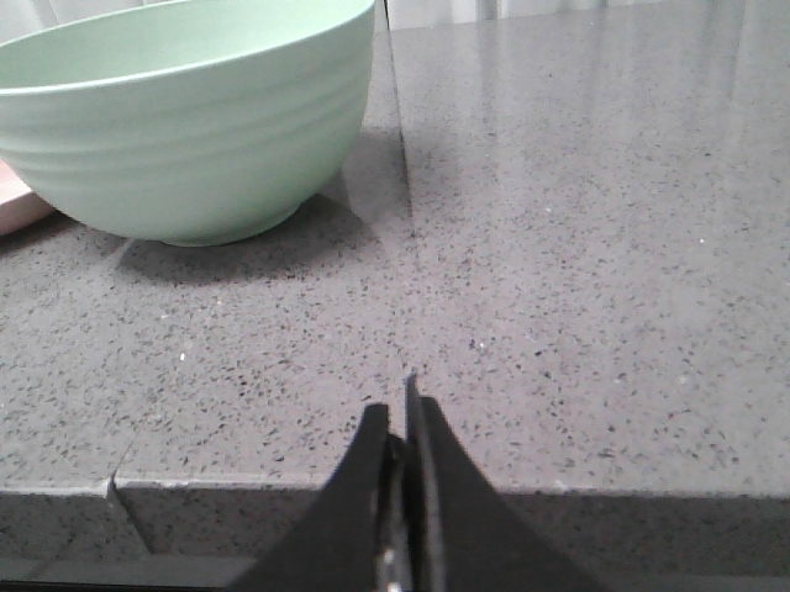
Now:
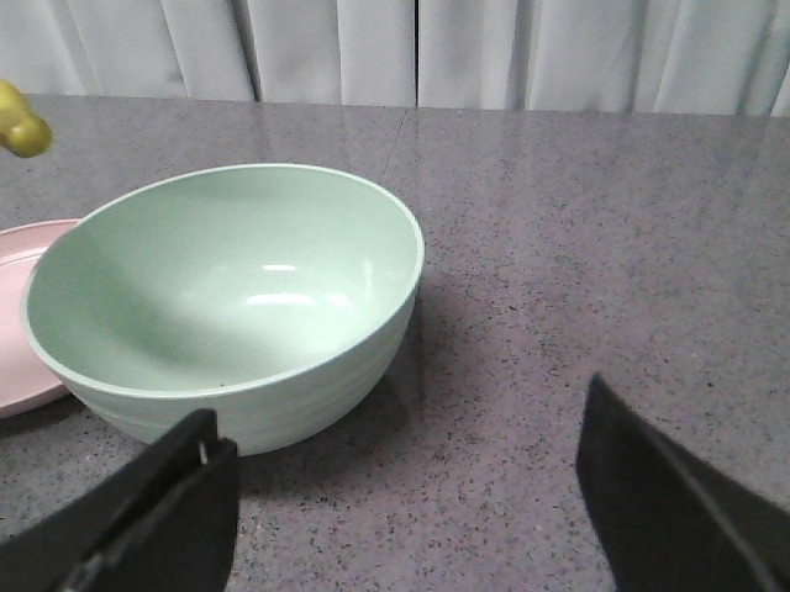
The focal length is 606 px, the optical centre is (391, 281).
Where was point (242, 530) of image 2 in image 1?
[201, 307]
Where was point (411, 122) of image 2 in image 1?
[382, 39]
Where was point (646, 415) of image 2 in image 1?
[640, 182]
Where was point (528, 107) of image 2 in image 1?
[501, 16]
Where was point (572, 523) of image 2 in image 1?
[563, 261]
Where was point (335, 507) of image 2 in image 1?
[303, 280]
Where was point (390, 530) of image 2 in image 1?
[364, 289]
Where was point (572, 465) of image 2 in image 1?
[561, 223]
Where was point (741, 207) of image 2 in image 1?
[725, 47]
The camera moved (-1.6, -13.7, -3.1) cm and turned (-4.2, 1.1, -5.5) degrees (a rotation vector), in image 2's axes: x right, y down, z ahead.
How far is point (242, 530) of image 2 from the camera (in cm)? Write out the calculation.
Match in image 1: (201, 307)
Lens distortion: small
With the camera's turn undone = (201, 307) rotated by (4.2, -1.1, 5.5) degrees = (189, 244)
Shift in y = 244 − 530 = -286 px
Pixels from centre = 244 − 281 = -37 px
Depth = (focal length × move down − pixels from centre × move ahead) ÷ shift = (606 × (-13.7) − (-37) × (-3.1)) ÷ (-286) = (-8302.2 − 114.7) ÷ (-286) = -8416.9 ÷ (-286) = 29.4 cm
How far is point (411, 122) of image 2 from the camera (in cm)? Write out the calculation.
Match in image 1: (382, 39)
Lens distortion: small
With the camera's turn undone = (382, 39) rotated by (4.2, -1.1, 5.5) degrees = (396, -14)
Shift in y = -14 − 122 = -136 px
Pixels from centre = -14 − 281 = -295 px
Depth = (focal length × move down − pixels from centre × move ahead) ÷ shift = (606 × (-13.7) − (-295) × (-3.1)) ÷ (-136) = (-8302.2 − 914.5) ÷ (-136) = -9216.7 ÷ (-136) = 67.8 cm
